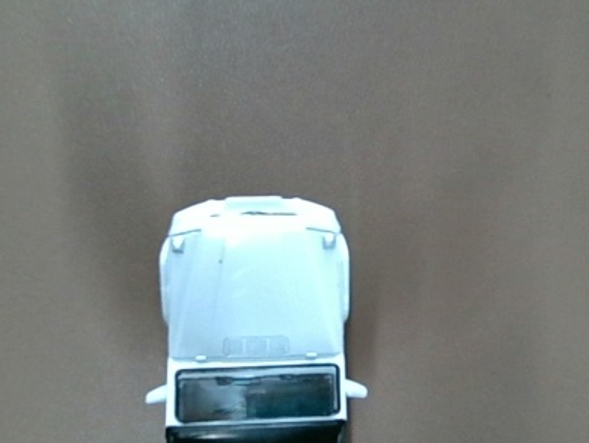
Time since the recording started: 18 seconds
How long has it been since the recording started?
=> It has been 18 seconds since the recording started.
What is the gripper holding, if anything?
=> No gripper is visible in view
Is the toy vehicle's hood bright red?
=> No, the hood is white
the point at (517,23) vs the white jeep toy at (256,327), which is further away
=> The point at (517,23).
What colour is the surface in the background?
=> Greyish brown
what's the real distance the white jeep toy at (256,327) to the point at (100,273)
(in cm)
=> 5.8 cm.
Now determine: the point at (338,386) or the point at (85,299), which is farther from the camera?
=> The point at (85,299).
